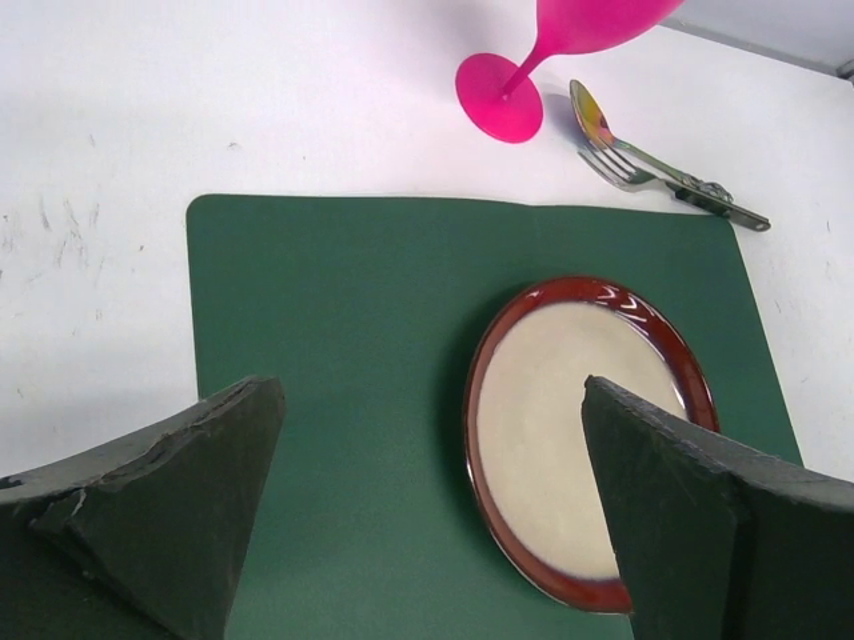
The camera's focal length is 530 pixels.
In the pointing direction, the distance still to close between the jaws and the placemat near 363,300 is 120 millimetres.
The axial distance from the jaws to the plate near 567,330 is 137 millimetres.
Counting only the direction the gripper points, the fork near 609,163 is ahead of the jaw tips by 289 millimetres.
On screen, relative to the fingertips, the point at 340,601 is lower.
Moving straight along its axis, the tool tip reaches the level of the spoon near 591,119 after 300 millimetres.
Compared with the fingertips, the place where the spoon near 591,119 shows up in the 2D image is higher.
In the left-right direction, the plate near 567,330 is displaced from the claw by 90 millimetres to the right.
